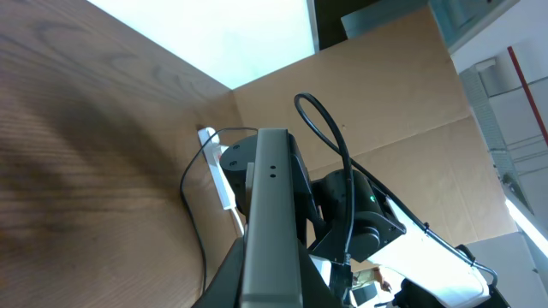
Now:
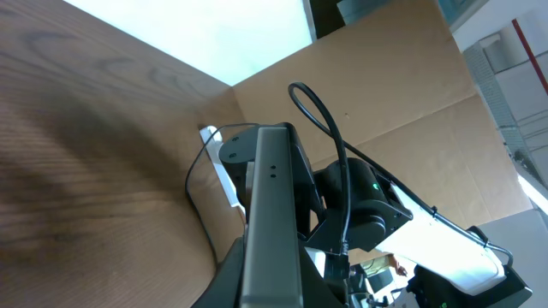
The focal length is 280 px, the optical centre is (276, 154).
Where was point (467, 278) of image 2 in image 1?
[453, 295]
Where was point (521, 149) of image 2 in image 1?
[509, 172]
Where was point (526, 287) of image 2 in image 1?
[508, 307]
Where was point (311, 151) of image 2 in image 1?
[306, 159]
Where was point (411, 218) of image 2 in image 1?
[404, 232]
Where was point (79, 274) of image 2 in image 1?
[69, 266]
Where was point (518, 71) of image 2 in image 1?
[511, 96]
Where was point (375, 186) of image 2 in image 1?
[372, 198]
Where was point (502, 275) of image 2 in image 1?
[486, 294]
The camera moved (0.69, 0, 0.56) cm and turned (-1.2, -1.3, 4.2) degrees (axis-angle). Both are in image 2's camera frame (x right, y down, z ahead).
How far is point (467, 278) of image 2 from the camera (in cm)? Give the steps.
In image 1: (453, 295)
Lens distortion: small
With the camera's turn undone = (453, 295) rotated by (1.2, 1.3, -4.2) degrees = (470, 276)
Disparity in x = 470 − 467 = 3 px, too small to triangulate
Depth ≈ 31.8 cm
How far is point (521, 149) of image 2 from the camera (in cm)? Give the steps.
In image 1: (509, 172)
Lens distortion: small
With the camera's turn undone = (509, 172) rotated by (1.2, 1.3, -4.2) degrees = (520, 149)
Disparity in x = 520 − 521 = -1 px, too small to triangulate
Depth ≈ 262.5 cm
